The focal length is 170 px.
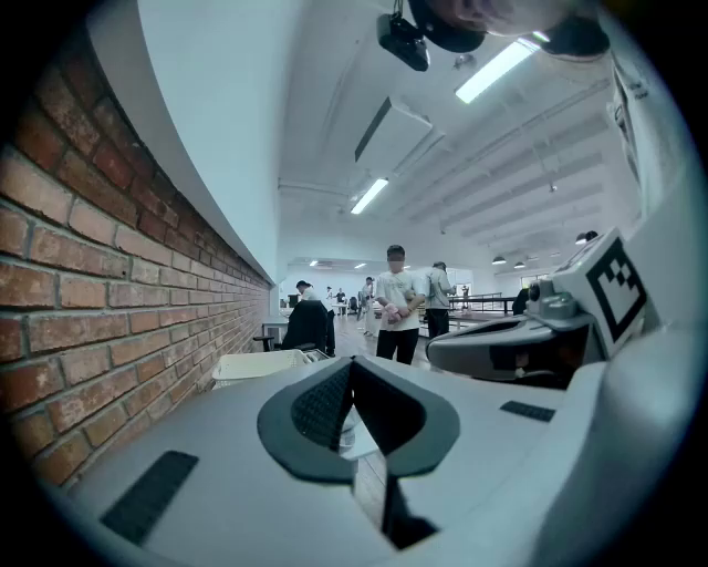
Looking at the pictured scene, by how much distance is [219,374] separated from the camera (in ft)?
1.500

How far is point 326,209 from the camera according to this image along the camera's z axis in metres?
3.363

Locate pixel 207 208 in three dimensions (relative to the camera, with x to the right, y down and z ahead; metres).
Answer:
(-0.470, -0.230, 0.419)

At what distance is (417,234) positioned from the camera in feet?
14.077

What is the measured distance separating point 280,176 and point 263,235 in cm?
134.0

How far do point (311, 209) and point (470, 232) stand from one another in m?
4.421

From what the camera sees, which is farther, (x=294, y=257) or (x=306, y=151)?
(x=294, y=257)

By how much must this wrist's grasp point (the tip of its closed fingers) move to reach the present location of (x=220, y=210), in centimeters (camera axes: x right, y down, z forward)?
(-44.1, -27.9, 33.6)

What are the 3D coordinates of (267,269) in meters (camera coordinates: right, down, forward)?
(-0.954, -0.106, 1.766)

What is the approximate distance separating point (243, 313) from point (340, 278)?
3684mm

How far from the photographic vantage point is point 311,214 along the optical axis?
357.5 centimetres

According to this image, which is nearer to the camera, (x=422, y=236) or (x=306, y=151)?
(x=306, y=151)

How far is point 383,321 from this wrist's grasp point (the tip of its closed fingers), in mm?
1496

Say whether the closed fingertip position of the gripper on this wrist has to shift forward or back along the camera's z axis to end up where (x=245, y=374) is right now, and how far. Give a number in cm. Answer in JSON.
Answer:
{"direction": "forward", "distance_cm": 50.2}

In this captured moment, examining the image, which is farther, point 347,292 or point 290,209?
point 347,292

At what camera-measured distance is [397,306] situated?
1512mm

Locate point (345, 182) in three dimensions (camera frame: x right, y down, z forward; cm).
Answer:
(-10.0, -166.1, 262.0)

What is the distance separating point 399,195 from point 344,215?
1.300m

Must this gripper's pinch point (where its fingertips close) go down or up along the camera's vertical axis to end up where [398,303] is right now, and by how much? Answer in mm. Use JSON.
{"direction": "down", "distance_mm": 181}

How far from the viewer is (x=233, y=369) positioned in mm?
593

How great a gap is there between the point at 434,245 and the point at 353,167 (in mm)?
3128

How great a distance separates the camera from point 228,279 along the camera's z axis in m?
0.889

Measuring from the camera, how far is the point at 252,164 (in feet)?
2.301

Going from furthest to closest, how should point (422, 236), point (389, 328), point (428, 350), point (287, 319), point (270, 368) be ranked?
point (422, 236), point (287, 319), point (389, 328), point (270, 368), point (428, 350)

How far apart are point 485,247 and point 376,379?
653.4 centimetres

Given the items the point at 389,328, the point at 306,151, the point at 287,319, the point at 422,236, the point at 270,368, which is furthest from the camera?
the point at 422,236

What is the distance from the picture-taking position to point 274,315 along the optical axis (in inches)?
116.54
